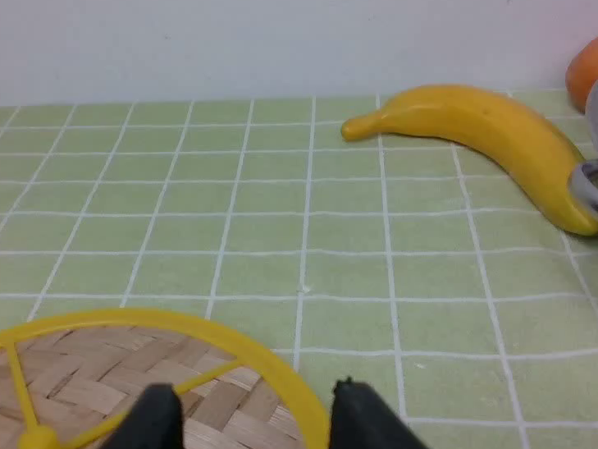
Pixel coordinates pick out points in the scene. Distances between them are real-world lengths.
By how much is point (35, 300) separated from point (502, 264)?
0.23 meters

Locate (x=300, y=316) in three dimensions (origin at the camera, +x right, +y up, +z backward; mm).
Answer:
(1, -44, -351)

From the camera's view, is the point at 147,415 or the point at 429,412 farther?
the point at 429,412

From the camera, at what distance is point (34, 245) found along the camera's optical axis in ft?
1.32

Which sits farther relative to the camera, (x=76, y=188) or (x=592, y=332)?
(x=76, y=188)

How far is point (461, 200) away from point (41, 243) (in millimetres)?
237

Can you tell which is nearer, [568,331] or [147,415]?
[147,415]

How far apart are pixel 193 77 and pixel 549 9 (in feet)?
0.79

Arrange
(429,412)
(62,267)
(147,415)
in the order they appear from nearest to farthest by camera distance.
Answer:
(147,415), (429,412), (62,267)

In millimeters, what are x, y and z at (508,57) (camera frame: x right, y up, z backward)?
(142, 114, -525)

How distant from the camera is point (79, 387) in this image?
30.8 cm

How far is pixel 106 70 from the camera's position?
52.2cm

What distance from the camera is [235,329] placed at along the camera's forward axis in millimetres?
344

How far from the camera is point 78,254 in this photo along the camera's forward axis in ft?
1.29

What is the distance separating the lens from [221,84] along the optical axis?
0.53 metres

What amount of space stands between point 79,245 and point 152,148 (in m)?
0.11

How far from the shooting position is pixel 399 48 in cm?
51.9

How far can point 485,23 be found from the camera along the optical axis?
1.673 feet

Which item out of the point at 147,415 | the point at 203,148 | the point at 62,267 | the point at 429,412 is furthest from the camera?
the point at 203,148

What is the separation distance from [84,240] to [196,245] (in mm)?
64

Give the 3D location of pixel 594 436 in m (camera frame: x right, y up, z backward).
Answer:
(0.113, -0.082, -0.293)

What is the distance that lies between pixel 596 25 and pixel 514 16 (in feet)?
0.18

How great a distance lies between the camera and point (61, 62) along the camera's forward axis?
1.696ft
